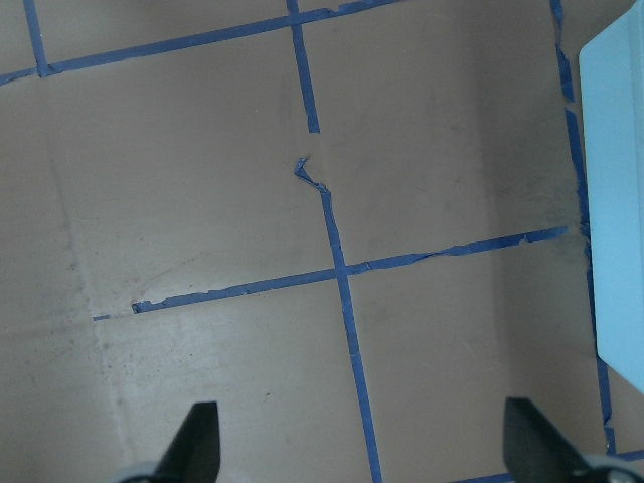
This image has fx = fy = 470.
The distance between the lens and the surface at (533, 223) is 44.7cm.
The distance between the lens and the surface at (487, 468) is 47.6cm.
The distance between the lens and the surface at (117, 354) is 46.8cm.
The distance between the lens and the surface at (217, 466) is 14.4cm.
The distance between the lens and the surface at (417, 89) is 43.4cm.
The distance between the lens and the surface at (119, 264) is 45.8cm.
